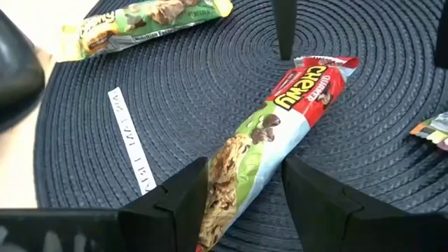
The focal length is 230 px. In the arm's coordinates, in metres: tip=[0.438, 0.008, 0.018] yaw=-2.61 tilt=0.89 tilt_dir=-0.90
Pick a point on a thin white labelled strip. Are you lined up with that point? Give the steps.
Thin white labelled strip: pixel (129, 140)
Where the gripper would land if lowered straight down: (246, 167)
Error right in the image ≈ -0.076 m
Error up in the image ≈ 0.028 m
Image right, in the arm's axes = (cos(yaw), sin(yaw)) = (cos(-2.61), sin(-2.61)) = (-0.862, -0.507)
Image up, in the arm's axes = (-sin(yaw), cos(yaw)) = (0.507, -0.862)
Move = error right * image right + error up * image up = -0.076 * (-0.862, -0.507) + 0.028 * (0.507, -0.862) = (0.080, 0.014) m
Target = tip + move = (0.438, 0.008) + (0.080, 0.014) = (0.518, 0.022) m
Length of the move = sqrt(0.080^2 + 0.014^2) = 0.081 m
Lined up (within 0.02 m)? 0.081 >= 0.02, so no
